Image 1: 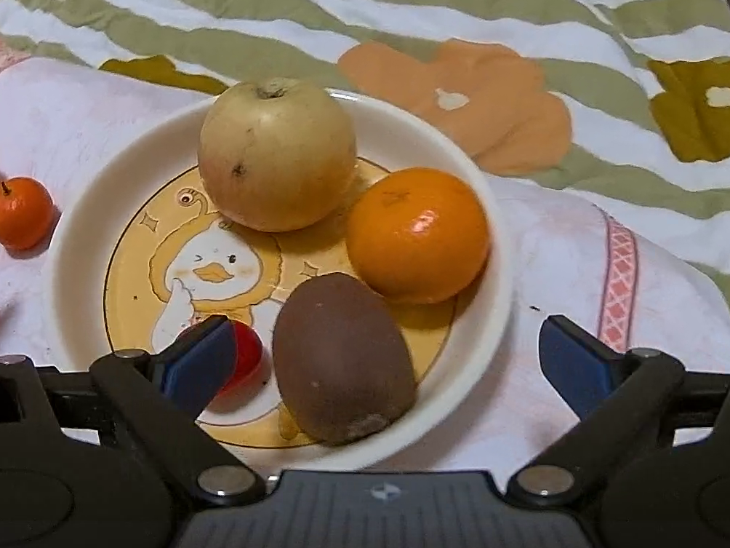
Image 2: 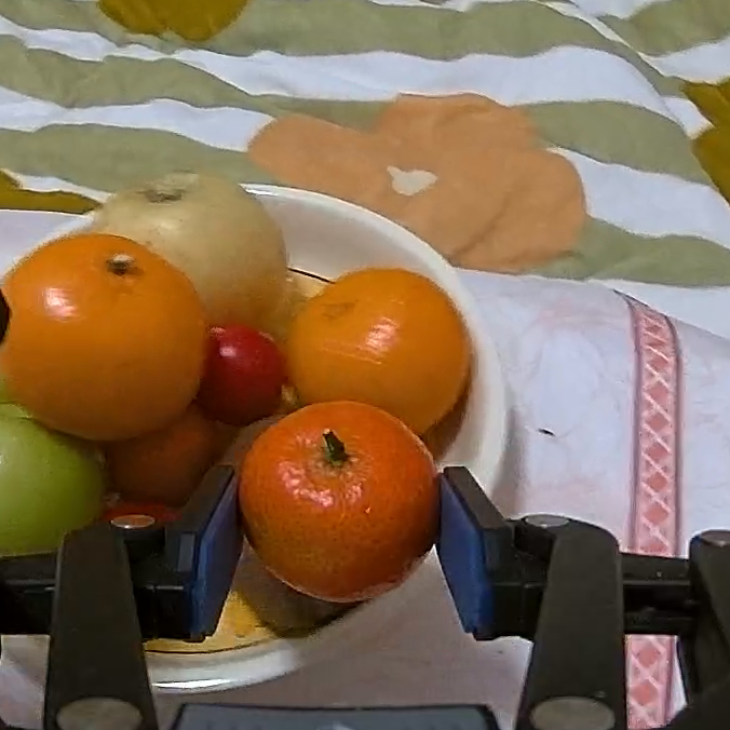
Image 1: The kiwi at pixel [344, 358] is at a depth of 175 mm.
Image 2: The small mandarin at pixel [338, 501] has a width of 34 mm.
